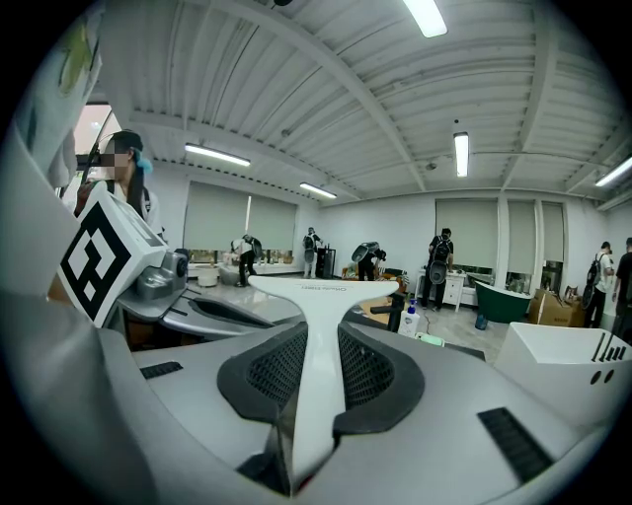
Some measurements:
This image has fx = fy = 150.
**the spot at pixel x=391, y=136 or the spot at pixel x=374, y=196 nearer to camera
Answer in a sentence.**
That would be the spot at pixel x=391, y=136.

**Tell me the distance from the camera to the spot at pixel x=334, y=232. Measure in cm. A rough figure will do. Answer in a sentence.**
It's roughly 513 centimetres from the lens.

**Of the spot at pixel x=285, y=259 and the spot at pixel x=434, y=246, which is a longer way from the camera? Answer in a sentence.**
The spot at pixel x=285, y=259 is further.

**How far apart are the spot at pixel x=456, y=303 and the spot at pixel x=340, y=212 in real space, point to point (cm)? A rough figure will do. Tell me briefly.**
Roughly 415 centimetres.

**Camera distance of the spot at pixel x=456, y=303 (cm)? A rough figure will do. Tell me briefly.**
Looks like 224 centimetres.

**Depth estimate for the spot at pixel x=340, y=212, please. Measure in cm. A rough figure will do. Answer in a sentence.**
The depth is 501 centimetres.

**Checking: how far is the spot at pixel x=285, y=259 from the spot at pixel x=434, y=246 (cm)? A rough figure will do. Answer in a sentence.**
It comes to 426 centimetres.

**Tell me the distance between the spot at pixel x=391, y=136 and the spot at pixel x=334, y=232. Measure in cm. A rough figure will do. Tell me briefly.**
Close to 365 centimetres.

